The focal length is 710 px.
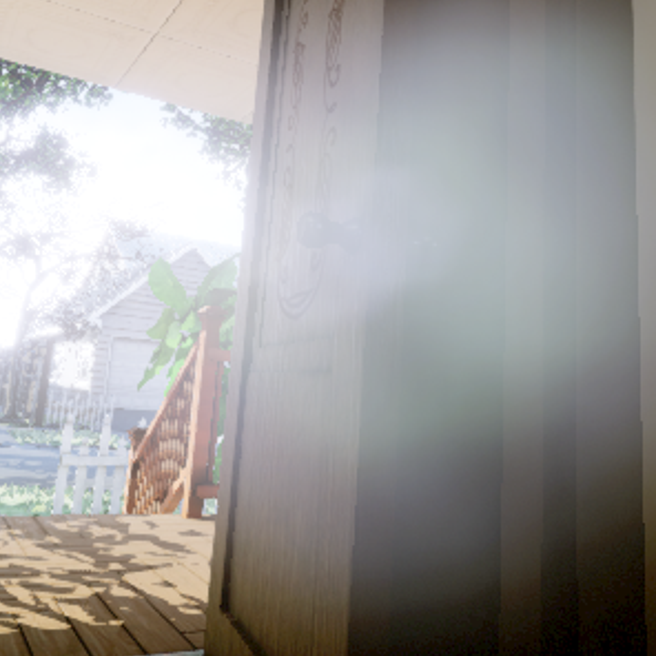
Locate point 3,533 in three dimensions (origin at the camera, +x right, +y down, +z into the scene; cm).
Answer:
(-147, 91, 325)

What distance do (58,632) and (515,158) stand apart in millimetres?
1792

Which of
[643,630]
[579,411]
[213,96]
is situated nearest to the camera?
[643,630]

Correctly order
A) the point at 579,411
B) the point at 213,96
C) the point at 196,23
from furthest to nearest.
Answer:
the point at 213,96 → the point at 196,23 → the point at 579,411

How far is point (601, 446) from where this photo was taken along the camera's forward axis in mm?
1209

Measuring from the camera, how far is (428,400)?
1605 mm

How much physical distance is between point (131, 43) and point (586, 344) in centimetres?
389

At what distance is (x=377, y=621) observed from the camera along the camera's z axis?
1.16 metres

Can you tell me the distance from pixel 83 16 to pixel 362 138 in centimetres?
342

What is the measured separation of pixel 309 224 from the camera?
1.20 m

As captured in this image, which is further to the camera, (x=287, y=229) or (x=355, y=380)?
(x=287, y=229)

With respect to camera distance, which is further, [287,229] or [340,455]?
[287,229]

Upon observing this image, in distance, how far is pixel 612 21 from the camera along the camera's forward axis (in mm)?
1247

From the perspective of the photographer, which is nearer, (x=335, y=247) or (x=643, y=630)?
(x=643, y=630)

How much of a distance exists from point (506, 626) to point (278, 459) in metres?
0.55

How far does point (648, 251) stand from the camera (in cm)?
119

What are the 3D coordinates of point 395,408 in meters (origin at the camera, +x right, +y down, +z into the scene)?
(0.11, 0.13, 1.19)

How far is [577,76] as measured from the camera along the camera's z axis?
4.29 feet

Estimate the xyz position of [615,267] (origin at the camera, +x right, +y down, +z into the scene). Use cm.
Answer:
(48, -11, 121)

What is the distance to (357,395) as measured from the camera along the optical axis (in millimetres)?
1186

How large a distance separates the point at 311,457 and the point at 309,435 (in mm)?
45

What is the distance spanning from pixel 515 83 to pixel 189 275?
82.5 ft

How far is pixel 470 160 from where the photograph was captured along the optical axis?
1554 millimetres
